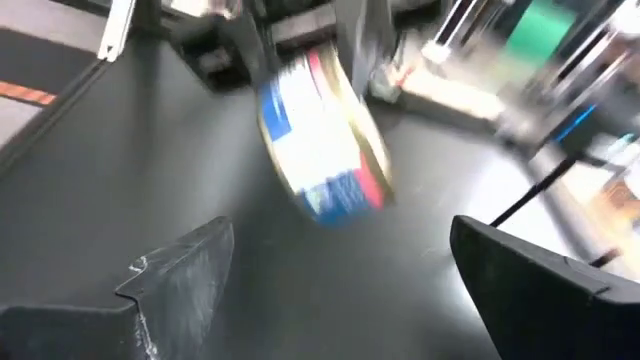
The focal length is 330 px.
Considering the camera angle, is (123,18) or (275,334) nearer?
(275,334)

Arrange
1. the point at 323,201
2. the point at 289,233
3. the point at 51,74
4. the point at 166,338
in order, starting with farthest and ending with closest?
1. the point at 51,74
2. the point at 289,233
3. the point at 323,201
4. the point at 166,338

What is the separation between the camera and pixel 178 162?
0.351 meters

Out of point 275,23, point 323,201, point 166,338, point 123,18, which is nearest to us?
point 166,338

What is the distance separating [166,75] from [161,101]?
61mm

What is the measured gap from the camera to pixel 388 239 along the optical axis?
37.6 centimetres

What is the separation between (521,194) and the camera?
0.541 metres

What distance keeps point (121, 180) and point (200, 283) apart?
284 mm

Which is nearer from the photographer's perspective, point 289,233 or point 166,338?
point 166,338

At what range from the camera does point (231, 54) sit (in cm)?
22.9

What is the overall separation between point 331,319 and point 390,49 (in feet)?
0.746

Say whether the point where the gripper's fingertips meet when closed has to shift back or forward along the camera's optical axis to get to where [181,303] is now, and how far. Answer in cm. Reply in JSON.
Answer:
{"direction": "back", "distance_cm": 3.6}

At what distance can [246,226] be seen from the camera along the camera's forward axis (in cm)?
32.5

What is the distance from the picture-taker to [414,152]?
52.1cm

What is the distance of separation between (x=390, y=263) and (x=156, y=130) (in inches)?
11.93

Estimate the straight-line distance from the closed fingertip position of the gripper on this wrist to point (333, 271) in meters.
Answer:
0.226

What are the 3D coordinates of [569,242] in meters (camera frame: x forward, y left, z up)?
(0.491, -0.382, -0.099)

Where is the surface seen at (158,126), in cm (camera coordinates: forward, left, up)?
(37.8, 18.7, 5.9)

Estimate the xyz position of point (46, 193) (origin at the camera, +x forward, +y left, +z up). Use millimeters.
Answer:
(280, 237, -14)

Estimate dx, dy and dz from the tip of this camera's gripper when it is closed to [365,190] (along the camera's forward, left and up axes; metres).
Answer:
(0.023, -0.008, 0.013)

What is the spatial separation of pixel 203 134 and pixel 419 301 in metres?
0.308

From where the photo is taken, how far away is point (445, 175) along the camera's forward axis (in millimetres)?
504

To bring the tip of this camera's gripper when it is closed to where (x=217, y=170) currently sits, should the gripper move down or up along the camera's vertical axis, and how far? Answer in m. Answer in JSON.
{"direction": "up", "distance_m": 0.026}

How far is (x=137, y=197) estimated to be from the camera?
0.307m

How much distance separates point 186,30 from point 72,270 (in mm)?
199

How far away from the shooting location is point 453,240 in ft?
0.348

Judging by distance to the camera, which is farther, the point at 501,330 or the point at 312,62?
the point at 312,62
